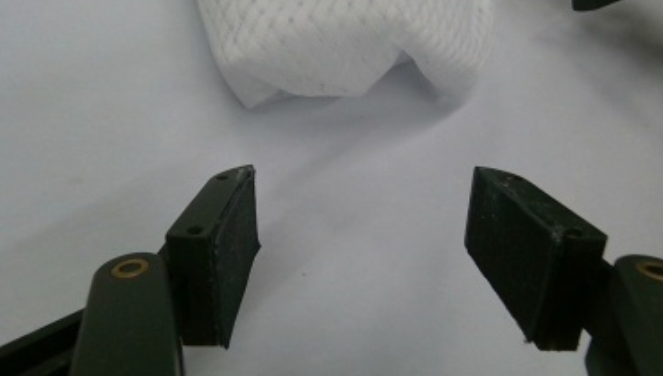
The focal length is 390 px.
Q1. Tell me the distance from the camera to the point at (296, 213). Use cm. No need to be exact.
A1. Maybe 15 centimetres.

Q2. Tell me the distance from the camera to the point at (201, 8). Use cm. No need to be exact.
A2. Maybe 15 centimetres.

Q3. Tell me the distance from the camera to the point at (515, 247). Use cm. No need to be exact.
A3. Maybe 8 centimetres.

